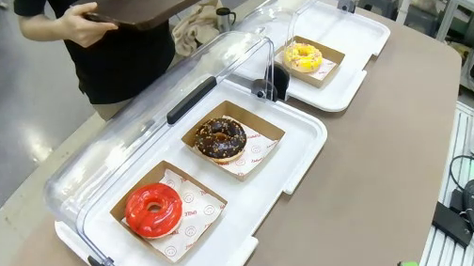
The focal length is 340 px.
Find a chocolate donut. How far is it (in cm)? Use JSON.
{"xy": [221, 138], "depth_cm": 59.7}
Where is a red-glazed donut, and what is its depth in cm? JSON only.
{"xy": [154, 206], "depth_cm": 50.9}
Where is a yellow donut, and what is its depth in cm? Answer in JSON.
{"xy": [303, 56], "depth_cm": 75.7}
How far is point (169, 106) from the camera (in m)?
0.41
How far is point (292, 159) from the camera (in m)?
0.61
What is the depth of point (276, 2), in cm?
61.2
